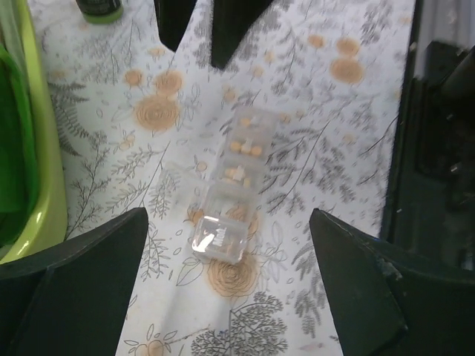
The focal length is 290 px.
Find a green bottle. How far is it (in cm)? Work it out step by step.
Pixel: (98, 11)
Opposite edges: (82, 12), (122, 12)
Size in pixels = 122 - 82 = 40 px
Real size ≈ 4.5 cm
Distance from the camera = focal length · real size / size in pixels = 290 · 4.5 / 40 = 32.6 cm
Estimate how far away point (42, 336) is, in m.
0.07
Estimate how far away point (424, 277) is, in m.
0.07
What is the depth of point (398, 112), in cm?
31.1
